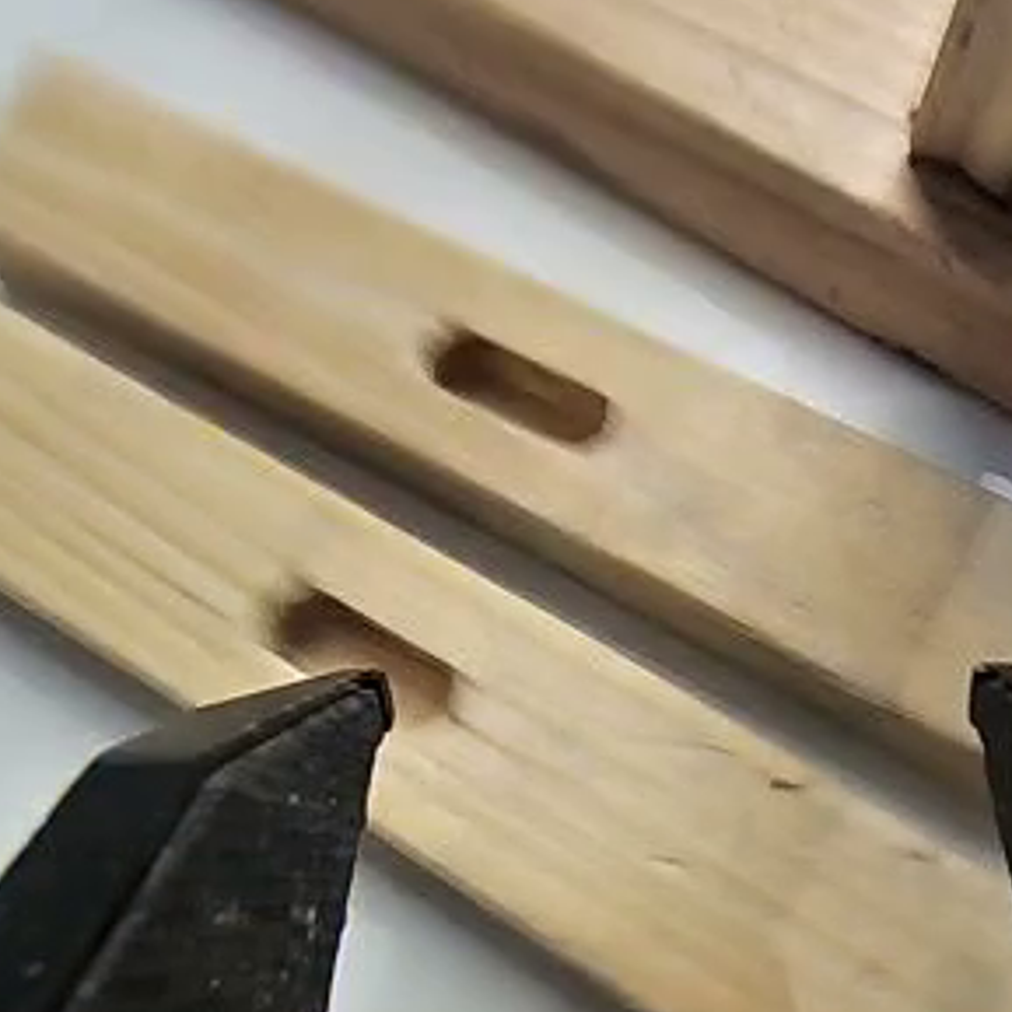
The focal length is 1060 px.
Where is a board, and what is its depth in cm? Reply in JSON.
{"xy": [831, 562], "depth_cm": 14.4}
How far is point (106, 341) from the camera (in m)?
0.181
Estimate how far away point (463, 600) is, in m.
0.149
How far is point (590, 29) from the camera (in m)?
0.168
